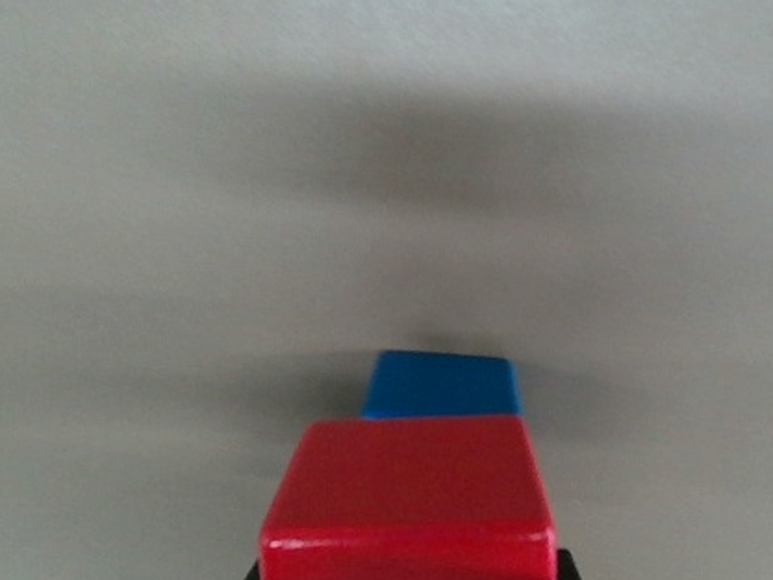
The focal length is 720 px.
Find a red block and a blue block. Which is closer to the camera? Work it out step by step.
Red block: pixel (406, 536), depth ≈ 11.9 cm
Blue block: pixel (416, 384), depth ≈ 23.4 cm
Depths: 11.9 < 23.4
Closer: red block
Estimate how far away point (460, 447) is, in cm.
14.8
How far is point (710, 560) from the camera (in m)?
0.292
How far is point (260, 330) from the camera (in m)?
0.254
